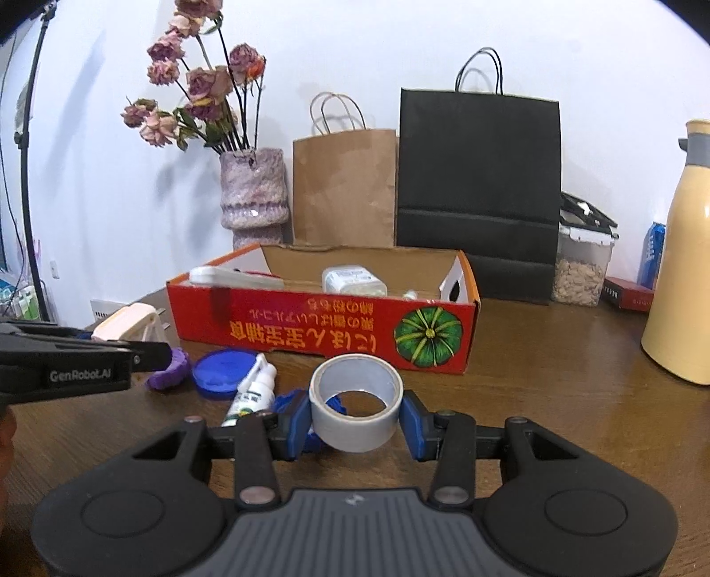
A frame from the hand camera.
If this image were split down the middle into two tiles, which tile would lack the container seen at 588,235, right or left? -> Left
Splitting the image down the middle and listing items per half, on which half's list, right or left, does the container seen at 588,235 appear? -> Right
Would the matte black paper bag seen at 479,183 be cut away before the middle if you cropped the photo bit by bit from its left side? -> No
